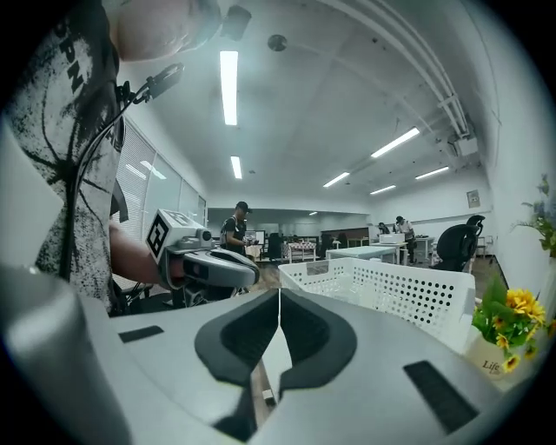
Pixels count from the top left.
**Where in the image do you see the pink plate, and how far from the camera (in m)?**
Can't see any pink plate

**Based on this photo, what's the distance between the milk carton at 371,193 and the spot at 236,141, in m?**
No milk carton visible

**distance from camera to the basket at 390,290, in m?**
0.25 m

